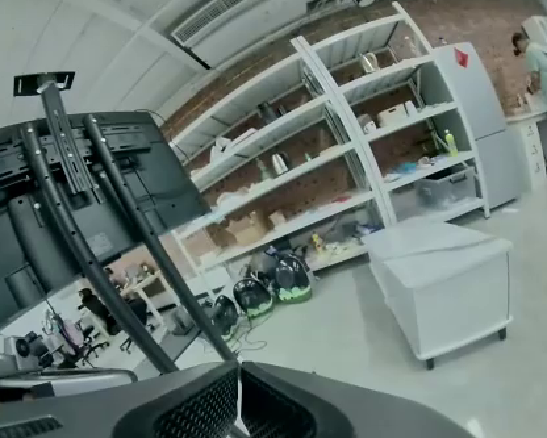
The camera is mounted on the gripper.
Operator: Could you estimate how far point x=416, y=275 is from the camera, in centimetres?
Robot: 71.2 cm
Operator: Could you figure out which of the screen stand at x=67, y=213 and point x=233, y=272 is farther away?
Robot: point x=233, y=272
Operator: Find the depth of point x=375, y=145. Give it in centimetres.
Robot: 213.0 cm
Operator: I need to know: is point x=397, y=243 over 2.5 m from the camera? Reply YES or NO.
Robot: NO
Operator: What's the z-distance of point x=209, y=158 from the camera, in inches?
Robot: 95.3 in
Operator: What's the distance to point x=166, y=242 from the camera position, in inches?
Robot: 111.8 in
